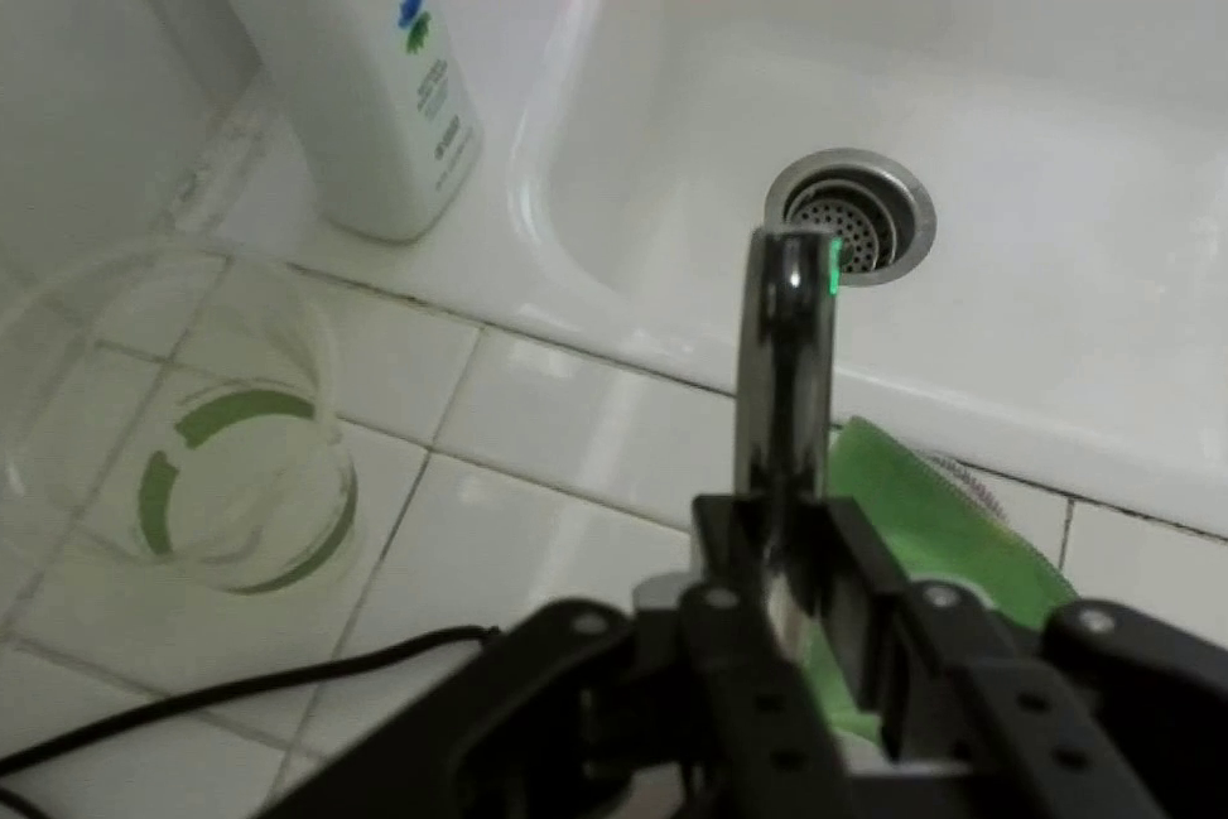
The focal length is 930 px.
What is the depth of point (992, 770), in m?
0.09
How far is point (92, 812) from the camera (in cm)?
29.7
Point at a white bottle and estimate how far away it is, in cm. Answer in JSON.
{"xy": [354, 52], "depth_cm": 29.2}
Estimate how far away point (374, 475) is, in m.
0.34
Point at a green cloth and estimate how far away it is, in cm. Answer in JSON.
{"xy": [948, 540], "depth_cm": 31.3}
